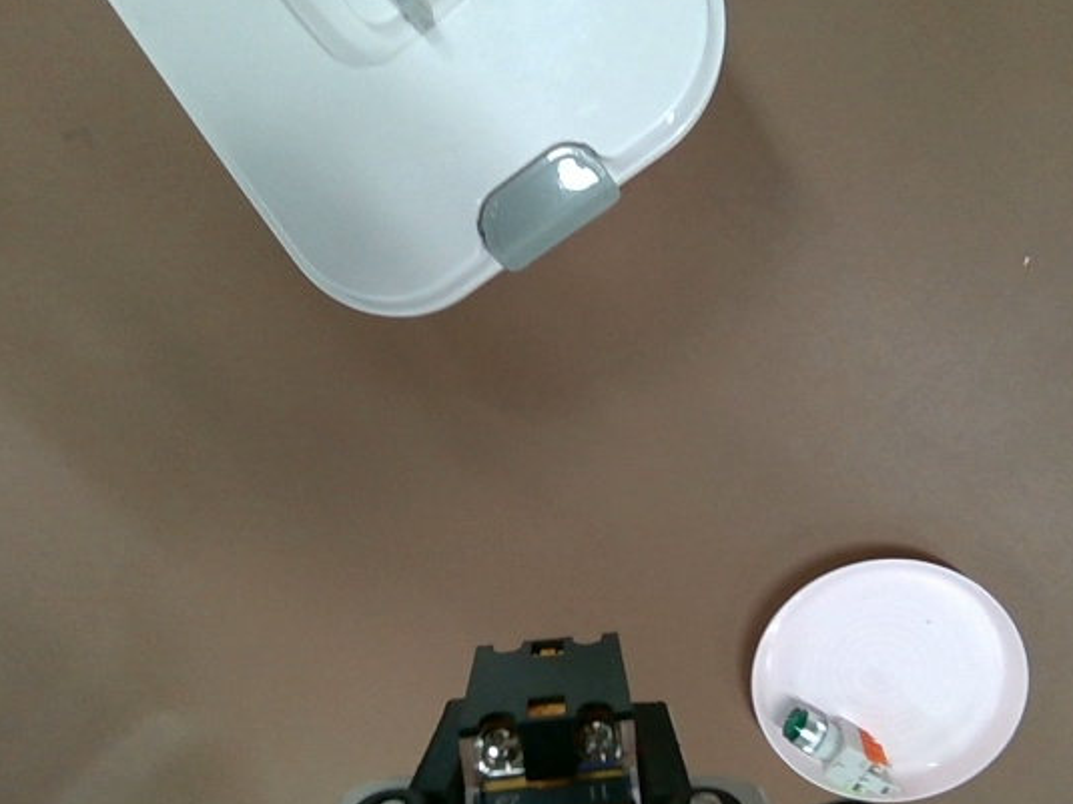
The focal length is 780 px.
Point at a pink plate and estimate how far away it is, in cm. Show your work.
Position in the image: (907, 658)
Opposite edges: (798, 773), (982, 589)
Apparent size = √((982 − 798)² + (773 − 589)²) = 260 px
True size ≈ 18.2 cm
Distance = focal length × true size ÷ apparent size = 780 × 18.2 ÷ 260 = 54.6 cm
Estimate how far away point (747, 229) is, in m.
0.50
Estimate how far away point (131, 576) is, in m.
0.60
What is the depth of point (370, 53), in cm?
34.9
